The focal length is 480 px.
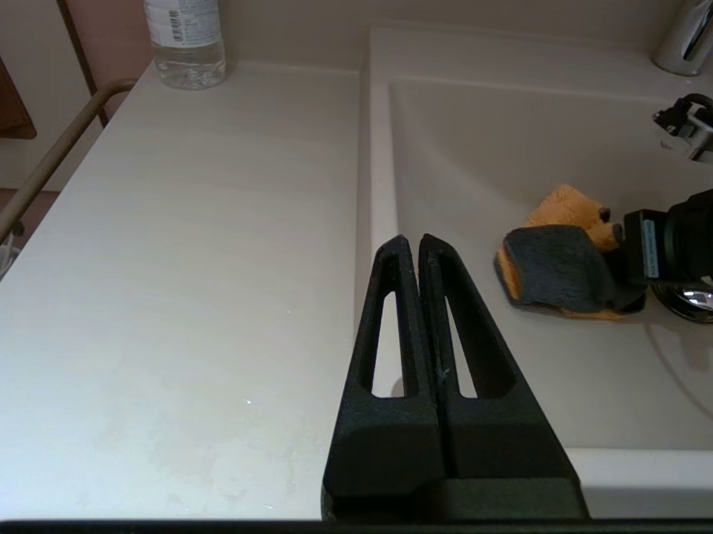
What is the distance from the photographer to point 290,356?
28.0 centimetres

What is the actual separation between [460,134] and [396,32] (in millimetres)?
133

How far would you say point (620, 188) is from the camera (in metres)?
0.461

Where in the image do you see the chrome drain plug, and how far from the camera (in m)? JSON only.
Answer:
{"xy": [694, 302], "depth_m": 0.404}

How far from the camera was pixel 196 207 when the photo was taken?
1.196 feet

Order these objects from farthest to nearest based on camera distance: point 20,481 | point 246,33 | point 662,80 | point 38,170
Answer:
1. point 246,33
2. point 662,80
3. point 38,170
4. point 20,481

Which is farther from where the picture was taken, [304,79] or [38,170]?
[304,79]

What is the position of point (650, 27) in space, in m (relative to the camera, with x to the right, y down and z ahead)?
(0.300, -0.245, 0.480)

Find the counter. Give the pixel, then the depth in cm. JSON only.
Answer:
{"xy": [191, 259], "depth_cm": 32.7}

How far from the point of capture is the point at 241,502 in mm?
222

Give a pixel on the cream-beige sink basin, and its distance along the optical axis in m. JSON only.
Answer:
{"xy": [489, 133], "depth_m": 0.437}

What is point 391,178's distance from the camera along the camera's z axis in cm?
30.7

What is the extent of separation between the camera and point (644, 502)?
0.187m

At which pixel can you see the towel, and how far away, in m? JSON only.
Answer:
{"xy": [555, 267], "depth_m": 0.359}

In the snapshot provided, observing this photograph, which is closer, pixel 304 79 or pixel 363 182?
pixel 363 182

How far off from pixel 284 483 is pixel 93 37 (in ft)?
1.719

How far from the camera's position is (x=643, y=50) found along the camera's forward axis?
1.609 feet

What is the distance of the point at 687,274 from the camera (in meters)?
0.307

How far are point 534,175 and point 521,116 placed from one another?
0.198ft

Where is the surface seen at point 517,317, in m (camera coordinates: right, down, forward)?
(0.131, 0.042, 0.388)

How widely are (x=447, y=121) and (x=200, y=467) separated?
34.1 cm
